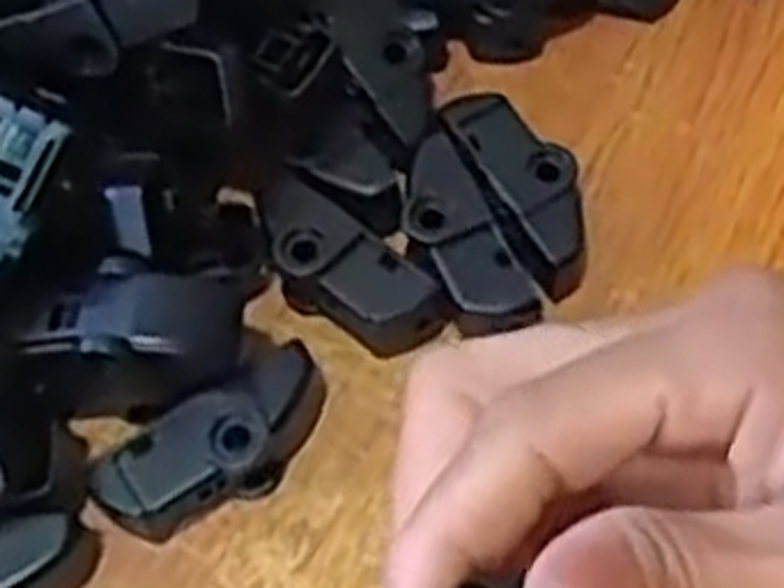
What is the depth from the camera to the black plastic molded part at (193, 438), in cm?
28.4
